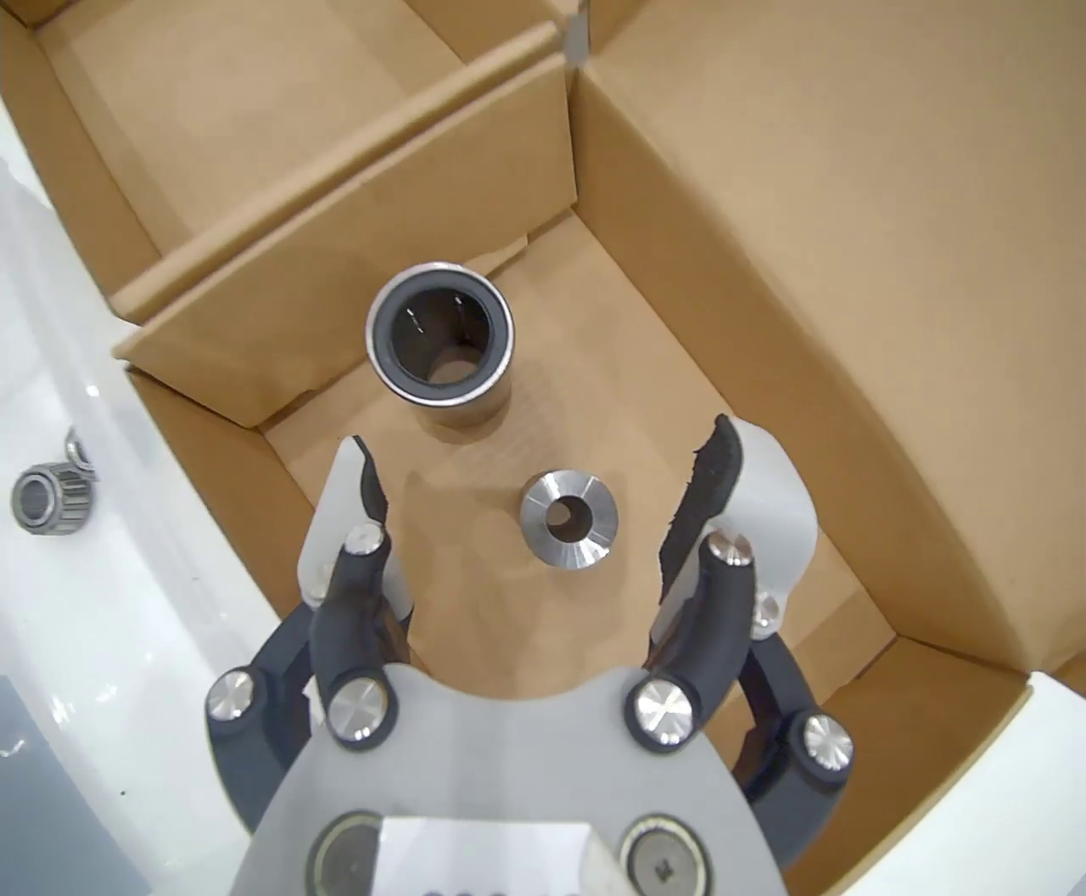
Quick check: the dark-lined metal sleeve wider than 3.7 inches? Write 1 for yes and 0 for no. 0
From this vantage point, how far off is the dark-lined metal sleeve? 7.1 inches
Estimate depth: the small steel collar. 6.4 inches
